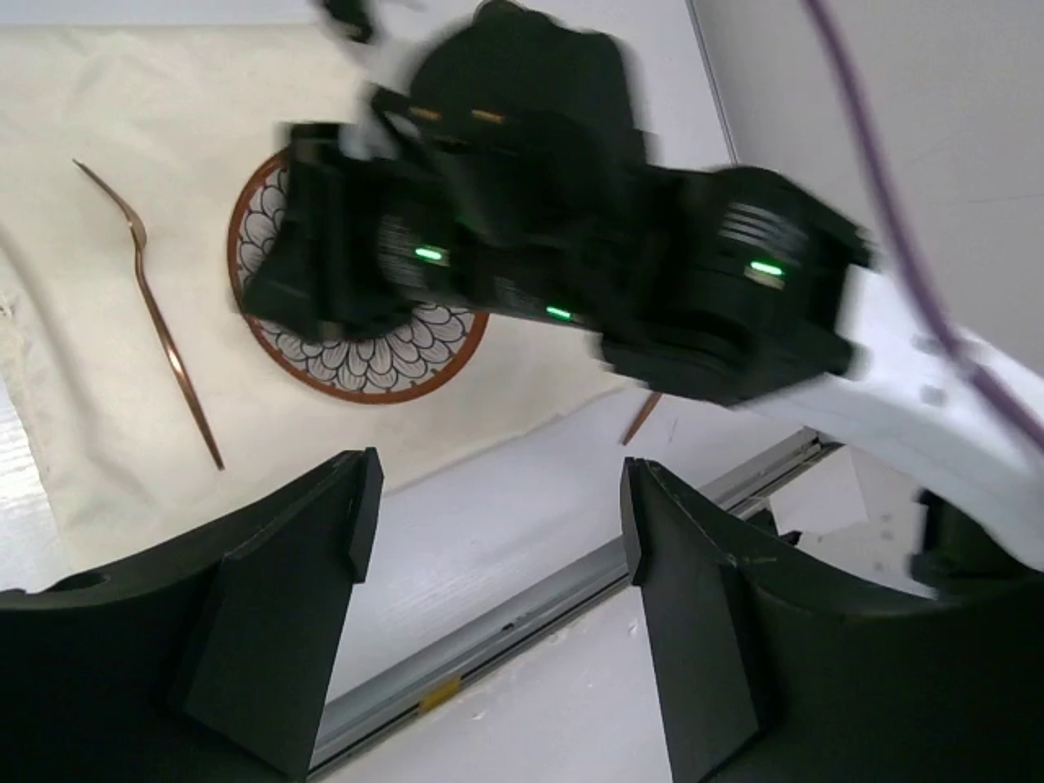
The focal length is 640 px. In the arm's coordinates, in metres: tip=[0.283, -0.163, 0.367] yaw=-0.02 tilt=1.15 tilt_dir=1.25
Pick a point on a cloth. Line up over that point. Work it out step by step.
Cloth: at (172, 113)
Where the gripper would land: (231, 493)
Offset right in the picture ~ -0.062 m
Offset up in the picture ~ 0.260 m
Picture right, in the arm's axes = (cos(yaw), sin(yaw)) = (cos(-0.02), sin(-0.02)) = (1.000, -0.020)
Picture up, in the arm's axes = (-sin(yaw), cos(yaw)) = (0.020, 1.000)
Move = offset right * picture right + offset up * picture up = -0.062 * (1.000, -0.020) + 0.260 * (0.020, 1.000) = (-0.057, 0.261) m
Goal = tip + move = (0.283, -0.163) + (-0.057, 0.261) = (0.226, 0.098) m
Distance to move = sqrt((-0.057)**2 + 0.261**2) = 0.267 m
Lined up to begin with (within 0.02 m)? 0.267 >= 0.02, so no
